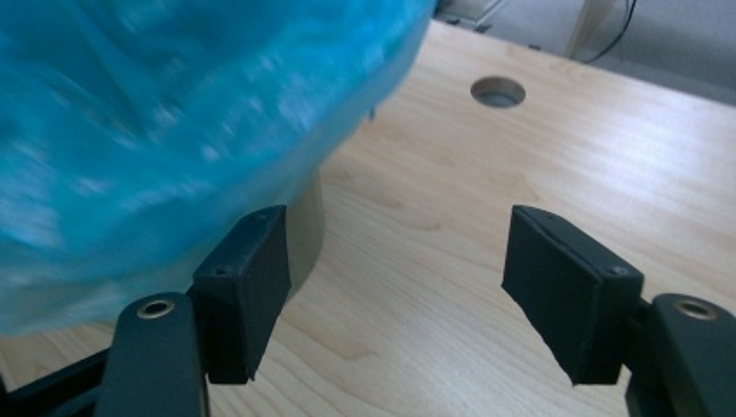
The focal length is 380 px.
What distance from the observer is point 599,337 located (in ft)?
0.231

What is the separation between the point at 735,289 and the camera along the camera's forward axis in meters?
0.225

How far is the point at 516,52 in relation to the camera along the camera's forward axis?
392mm

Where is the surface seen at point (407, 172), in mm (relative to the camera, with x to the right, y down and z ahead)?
(32, -28, 299)

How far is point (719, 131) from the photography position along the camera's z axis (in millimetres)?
306

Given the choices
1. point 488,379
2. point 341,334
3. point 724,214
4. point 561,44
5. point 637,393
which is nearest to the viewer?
point 637,393

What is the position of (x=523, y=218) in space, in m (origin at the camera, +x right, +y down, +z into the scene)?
(0.039, 0.003, 0.095)

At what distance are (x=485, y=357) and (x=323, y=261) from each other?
0.380 ft

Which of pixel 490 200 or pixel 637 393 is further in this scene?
pixel 490 200

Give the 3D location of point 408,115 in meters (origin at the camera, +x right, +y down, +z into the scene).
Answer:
(0.038, -0.083, 0.341)

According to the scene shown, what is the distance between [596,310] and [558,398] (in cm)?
16.2

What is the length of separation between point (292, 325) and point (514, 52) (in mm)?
347

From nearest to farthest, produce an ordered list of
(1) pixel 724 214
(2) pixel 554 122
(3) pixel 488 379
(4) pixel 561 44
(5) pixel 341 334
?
(3) pixel 488 379, (5) pixel 341 334, (1) pixel 724 214, (2) pixel 554 122, (4) pixel 561 44

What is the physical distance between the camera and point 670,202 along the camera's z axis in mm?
266

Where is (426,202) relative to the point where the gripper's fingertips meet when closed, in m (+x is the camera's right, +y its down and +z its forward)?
(0.035, -0.011, 0.168)

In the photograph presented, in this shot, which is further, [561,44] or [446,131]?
[561,44]

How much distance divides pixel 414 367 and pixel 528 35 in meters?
1.787

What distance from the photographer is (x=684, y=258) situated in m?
0.239

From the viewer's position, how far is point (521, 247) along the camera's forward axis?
95mm

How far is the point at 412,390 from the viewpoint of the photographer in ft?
0.669

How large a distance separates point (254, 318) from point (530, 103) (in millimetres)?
337

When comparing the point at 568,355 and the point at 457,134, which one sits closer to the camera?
the point at 568,355

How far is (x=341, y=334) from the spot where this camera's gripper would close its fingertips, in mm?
135

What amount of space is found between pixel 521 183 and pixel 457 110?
0.097 m

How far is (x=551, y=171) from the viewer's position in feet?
0.954

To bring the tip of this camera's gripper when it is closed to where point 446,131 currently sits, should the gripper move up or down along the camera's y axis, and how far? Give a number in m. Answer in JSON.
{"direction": "up", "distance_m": 0.073}

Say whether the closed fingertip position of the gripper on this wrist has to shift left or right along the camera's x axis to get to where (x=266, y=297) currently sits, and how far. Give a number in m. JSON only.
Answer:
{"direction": "left", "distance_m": 0.031}
